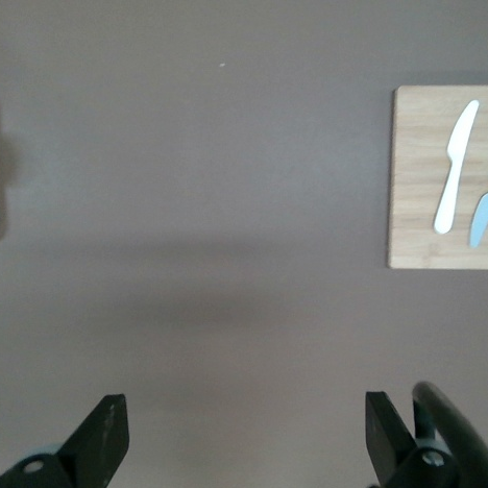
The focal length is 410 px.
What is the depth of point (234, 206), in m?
0.555
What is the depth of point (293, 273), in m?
0.565
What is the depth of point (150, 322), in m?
0.581
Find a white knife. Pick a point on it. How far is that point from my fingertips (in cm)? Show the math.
Where the fingertips would meet: at (246, 398), depth ≈ 16.4 cm
White knife: at (456, 148), depth ≈ 52.1 cm
Forward = object depth − fingertip depth = 52.1 − 16.4 = 35.7 cm
Right of the fingertips ≈ 24.9 cm
Down from the fingertips ≈ -19.4 cm
Straight-line distance = √(forward² + right² + down²) = √(35.7² + 24.9² + (-19.4)²) = 47.7 cm
